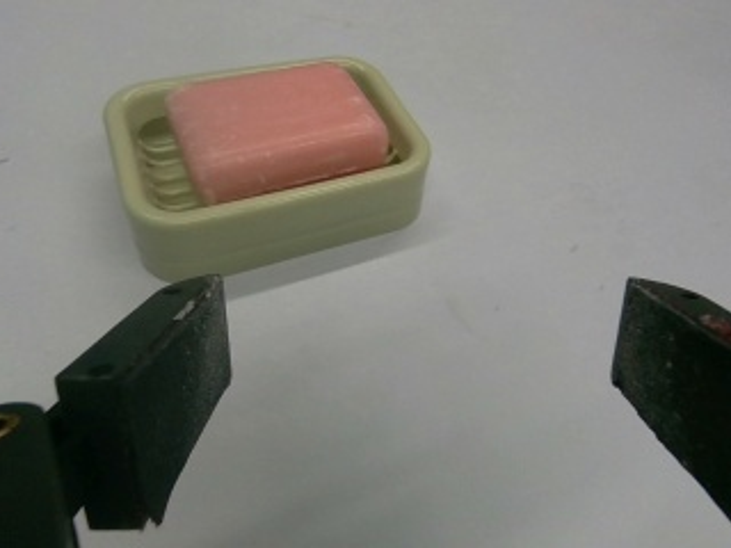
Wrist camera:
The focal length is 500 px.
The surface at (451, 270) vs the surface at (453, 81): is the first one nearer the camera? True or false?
True.
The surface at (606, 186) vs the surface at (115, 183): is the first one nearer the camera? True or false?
False.
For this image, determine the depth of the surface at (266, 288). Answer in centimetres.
Looks like 19.6 cm.
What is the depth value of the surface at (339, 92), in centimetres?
19.9 cm or so.
